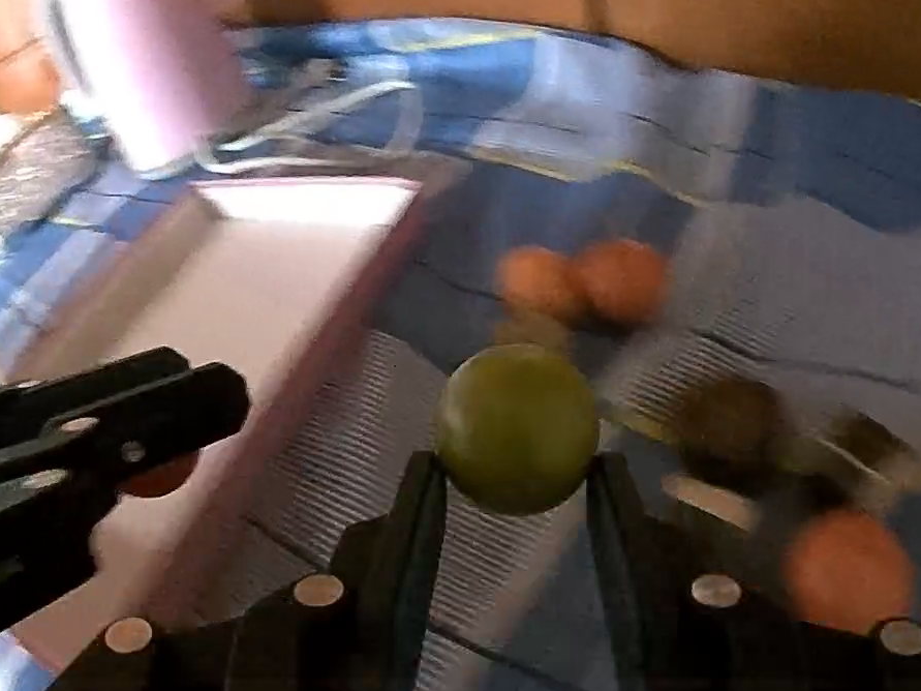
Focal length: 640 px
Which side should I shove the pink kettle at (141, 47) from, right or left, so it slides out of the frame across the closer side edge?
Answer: Right
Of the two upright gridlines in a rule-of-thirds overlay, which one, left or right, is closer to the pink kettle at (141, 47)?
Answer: Left
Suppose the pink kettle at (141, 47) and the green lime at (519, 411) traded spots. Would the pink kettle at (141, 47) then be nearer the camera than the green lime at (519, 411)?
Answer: Yes
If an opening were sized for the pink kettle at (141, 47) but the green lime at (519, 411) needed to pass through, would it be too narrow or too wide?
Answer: Too wide
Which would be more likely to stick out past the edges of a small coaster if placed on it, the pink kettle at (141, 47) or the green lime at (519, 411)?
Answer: The pink kettle
